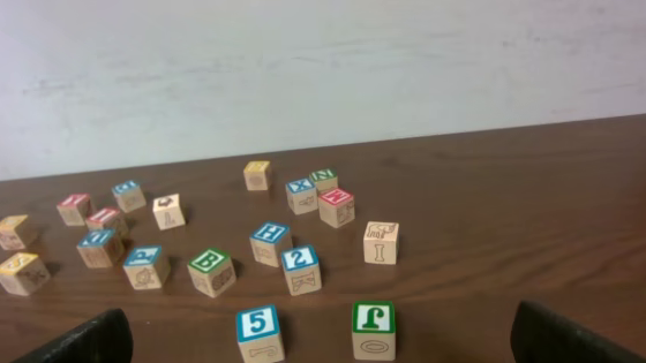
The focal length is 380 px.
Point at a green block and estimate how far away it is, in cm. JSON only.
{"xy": [373, 314], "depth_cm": 27.2}
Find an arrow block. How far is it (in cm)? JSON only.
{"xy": [168, 212], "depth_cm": 44.2}
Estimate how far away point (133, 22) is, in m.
0.525
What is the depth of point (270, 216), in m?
0.457
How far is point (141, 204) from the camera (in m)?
0.508
